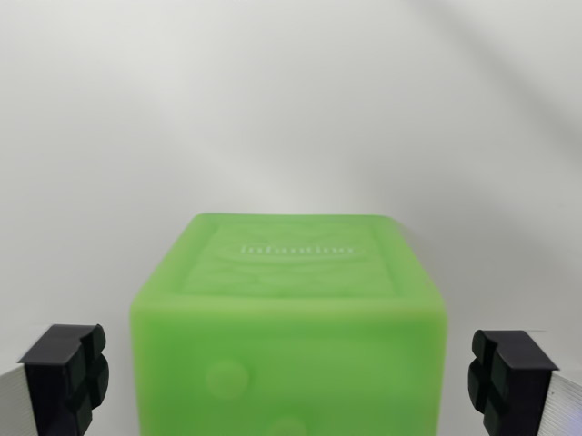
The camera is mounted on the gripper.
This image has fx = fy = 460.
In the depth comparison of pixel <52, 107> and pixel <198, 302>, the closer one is pixel <198, 302>.
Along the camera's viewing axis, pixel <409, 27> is 107 millimeters out.
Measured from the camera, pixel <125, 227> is 120 millimeters away.
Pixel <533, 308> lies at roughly 127 millimeters from the camera.
